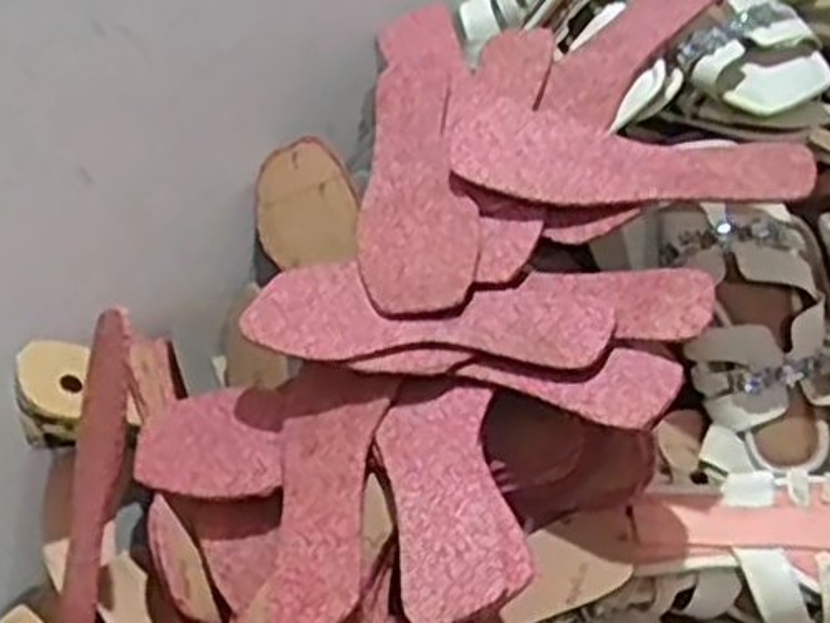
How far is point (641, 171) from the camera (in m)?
0.74
